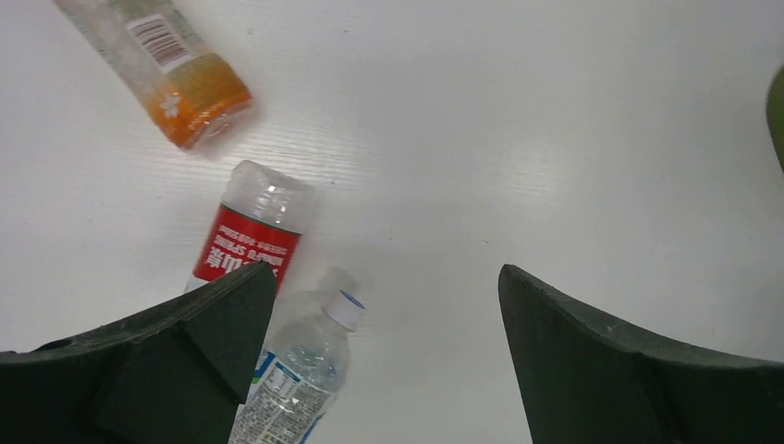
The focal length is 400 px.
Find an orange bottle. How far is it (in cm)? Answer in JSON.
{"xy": [190, 97], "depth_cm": 25.1}
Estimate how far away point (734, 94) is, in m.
0.430
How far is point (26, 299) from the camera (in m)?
0.295
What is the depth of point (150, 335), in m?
0.079
